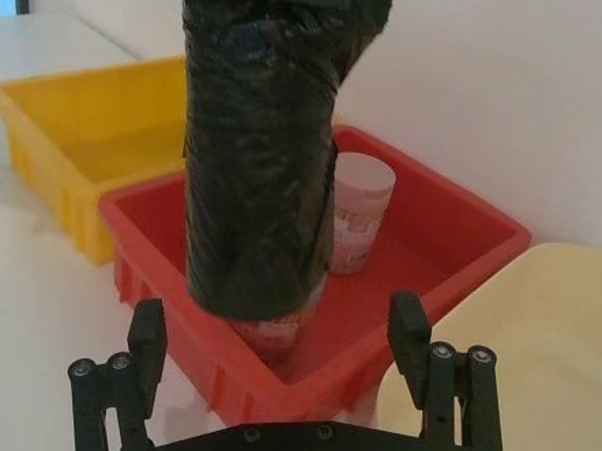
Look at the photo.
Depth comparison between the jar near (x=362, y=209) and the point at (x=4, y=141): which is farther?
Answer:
It's the point at (x=4, y=141).
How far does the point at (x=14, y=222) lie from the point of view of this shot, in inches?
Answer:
Roughly 15.0 inches from the viewpoint.
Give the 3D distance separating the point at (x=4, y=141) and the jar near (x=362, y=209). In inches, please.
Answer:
They're about 12.8 inches apart.
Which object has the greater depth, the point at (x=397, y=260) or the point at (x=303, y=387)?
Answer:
The point at (x=397, y=260).
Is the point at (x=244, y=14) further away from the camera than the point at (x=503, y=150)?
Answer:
No
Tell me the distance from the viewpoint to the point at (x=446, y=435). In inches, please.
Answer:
It's roughly 5.3 inches from the lens.
